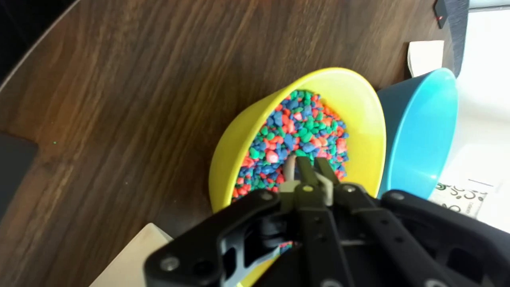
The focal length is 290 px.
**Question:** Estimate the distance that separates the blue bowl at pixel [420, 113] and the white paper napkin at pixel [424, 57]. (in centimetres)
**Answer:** It comes to 8.6 cm.

